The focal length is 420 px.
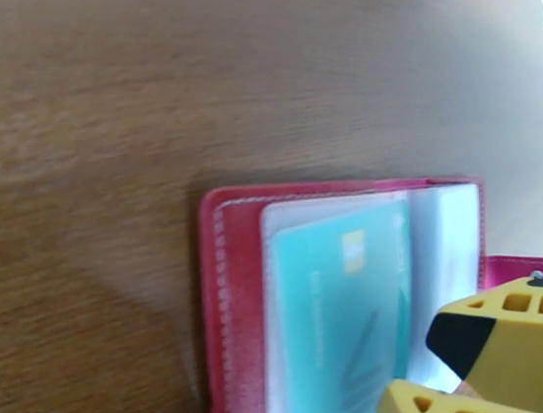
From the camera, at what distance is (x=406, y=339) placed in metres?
0.137

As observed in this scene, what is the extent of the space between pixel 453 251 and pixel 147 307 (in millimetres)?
124

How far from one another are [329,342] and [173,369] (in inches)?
1.79

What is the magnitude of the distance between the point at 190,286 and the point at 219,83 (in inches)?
1.86

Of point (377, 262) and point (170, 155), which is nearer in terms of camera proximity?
point (170, 155)

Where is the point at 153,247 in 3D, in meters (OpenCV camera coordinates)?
(-0.025, 0.009, 0.085)

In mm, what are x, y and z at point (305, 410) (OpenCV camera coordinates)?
(11, 57, 107)

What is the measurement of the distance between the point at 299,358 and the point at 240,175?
0.050m

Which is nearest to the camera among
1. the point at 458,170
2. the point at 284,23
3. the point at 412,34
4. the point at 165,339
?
the point at 165,339

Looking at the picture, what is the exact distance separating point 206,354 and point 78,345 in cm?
3.1

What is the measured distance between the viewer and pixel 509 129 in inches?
8.95

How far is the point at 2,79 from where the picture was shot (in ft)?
0.208

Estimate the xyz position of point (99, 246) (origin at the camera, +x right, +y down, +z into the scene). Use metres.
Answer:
(-0.034, 0.008, 0.077)

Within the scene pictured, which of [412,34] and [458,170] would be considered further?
[458,170]

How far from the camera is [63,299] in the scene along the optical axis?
72 mm

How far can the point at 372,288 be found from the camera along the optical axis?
4.85 inches

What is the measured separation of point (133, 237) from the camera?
0.269 feet

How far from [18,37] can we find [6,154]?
0.024 metres

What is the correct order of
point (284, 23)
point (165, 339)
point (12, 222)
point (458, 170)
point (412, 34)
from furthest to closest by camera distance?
point (458, 170) → point (412, 34) → point (284, 23) → point (165, 339) → point (12, 222)

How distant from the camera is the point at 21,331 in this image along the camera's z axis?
67 mm

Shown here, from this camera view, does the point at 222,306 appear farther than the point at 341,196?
No

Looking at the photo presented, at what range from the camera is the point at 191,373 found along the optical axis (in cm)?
9.1

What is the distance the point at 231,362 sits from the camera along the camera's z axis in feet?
0.306
